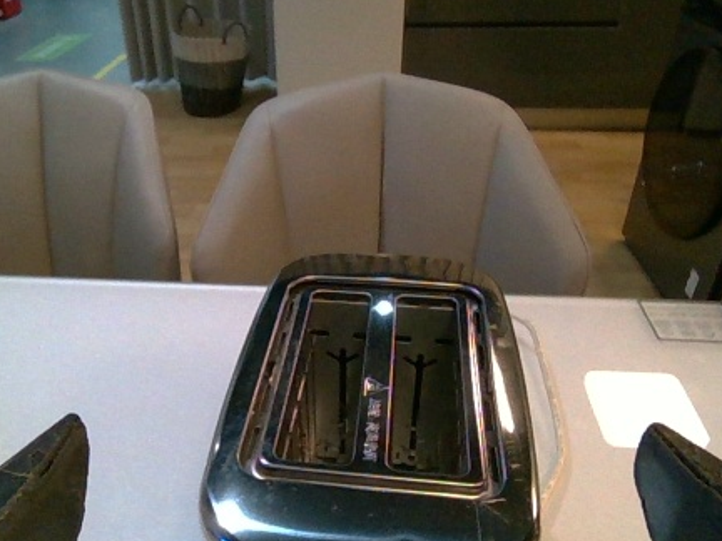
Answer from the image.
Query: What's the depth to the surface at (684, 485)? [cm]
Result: 9.1 cm
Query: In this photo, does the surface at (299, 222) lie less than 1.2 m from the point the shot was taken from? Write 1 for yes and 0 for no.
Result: 1
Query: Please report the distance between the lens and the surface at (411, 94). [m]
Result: 0.913 m
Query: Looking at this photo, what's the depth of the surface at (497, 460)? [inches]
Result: 12.2 in
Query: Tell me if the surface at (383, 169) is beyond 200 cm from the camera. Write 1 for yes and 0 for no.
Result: 0
